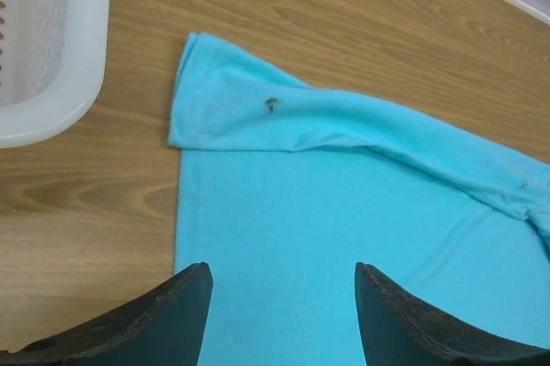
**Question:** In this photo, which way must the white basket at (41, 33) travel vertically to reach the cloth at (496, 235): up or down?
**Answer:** down

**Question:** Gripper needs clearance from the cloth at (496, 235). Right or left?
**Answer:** left

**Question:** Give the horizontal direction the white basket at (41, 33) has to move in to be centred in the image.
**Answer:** right

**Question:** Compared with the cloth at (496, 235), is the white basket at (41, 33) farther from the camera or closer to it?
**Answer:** closer

